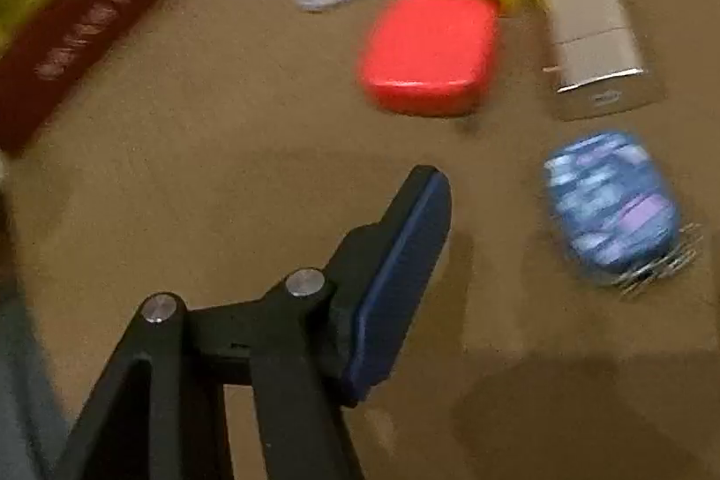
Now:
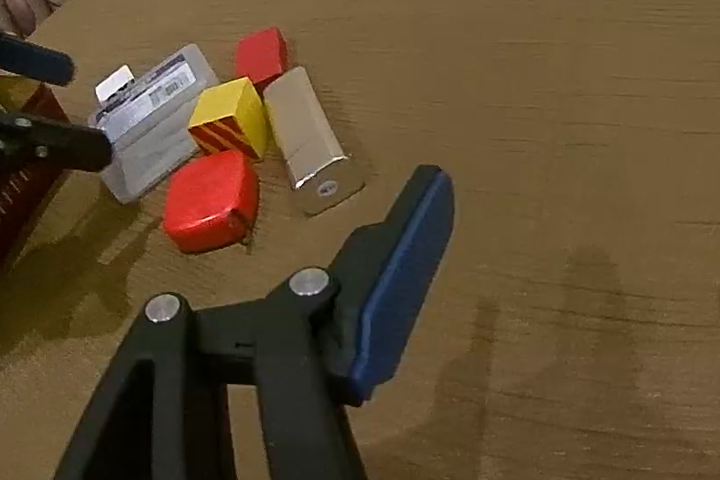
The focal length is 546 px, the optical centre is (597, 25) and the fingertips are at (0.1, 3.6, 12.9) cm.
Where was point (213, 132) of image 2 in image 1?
out of view
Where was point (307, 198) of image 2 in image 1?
[572, 103]
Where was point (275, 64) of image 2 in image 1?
out of view
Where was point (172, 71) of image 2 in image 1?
out of view
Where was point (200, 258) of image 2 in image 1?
[401, 119]
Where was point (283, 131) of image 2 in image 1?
[559, 1]
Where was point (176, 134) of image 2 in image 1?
out of view
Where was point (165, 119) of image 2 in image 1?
out of view
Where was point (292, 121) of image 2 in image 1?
out of view
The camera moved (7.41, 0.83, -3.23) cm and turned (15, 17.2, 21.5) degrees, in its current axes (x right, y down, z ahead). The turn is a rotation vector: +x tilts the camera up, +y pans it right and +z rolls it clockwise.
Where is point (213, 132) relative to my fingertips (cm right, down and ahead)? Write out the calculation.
Match in image 1: out of view, so can't triangulate
Depth ~ 19.5 cm
Right of the camera ~ -17.0 cm
Down from the camera ~ 4.7 cm
Offset = (right, down, depth) - fingertips = (-17.0, 4.7, 19.5) - (0.1, 3.6, 12.9) = (-17.1, 1.1, 6.6) cm
Would closing now pinch that exact spot? no
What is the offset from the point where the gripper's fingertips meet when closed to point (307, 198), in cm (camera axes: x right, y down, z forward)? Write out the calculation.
Match in image 1: (572, 103)
Lens distortion: too large to triangulate
Depth ~ 17.9 cm
Right of the camera ~ -11.0 cm
Down from the camera ~ 6.6 cm
Offset = (right, down, depth) - fingertips = (-11.0, 6.6, 17.9) - (0.1, 3.6, 12.9) = (-11.1, 3.0, 5.0) cm
Would closing now pinch that exact spot? no
